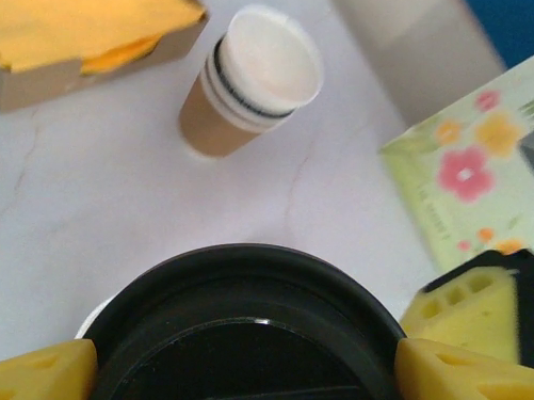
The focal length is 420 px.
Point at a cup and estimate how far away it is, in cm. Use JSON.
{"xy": [262, 72], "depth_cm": 31.6}
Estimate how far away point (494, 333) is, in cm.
18.1
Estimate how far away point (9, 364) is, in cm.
7.9
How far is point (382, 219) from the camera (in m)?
0.53
